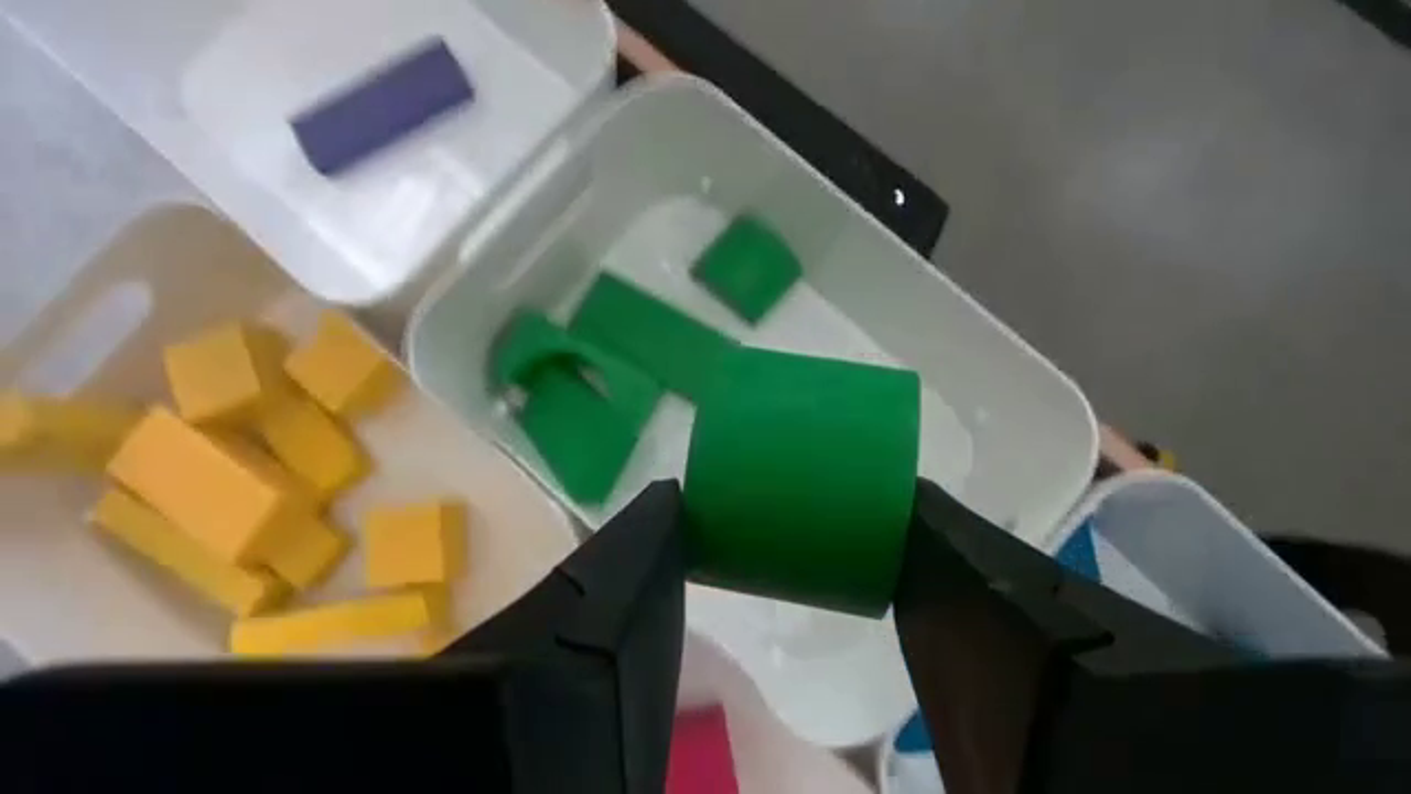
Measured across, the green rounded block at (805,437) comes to 2.9cm.
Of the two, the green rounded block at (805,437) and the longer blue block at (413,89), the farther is the longer blue block.
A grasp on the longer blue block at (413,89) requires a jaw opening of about 2.8cm.
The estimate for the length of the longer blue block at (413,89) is 7.5cm.
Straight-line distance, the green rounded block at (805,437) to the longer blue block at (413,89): 29.0cm.
